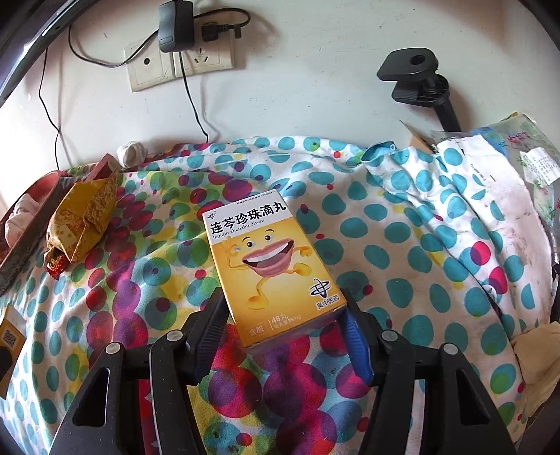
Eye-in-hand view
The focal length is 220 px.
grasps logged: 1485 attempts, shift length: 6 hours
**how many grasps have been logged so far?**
1485 attempts

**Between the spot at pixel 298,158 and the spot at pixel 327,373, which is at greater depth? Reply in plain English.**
Of the spot at pixel 298,158 and the spot at pixel 327,373, the camera is farther from the spot at pixel 298,158.

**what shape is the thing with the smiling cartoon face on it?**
a rectangular box

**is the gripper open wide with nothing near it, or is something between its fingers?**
there's a box between its fingers.

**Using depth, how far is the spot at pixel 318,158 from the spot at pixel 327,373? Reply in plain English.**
The real-world distance between the spot at pixel 318,158 and the spot at pixel 327,373 is approximately 20.7 centimetres.

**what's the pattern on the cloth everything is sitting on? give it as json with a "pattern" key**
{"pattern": "multicoloured dots"}

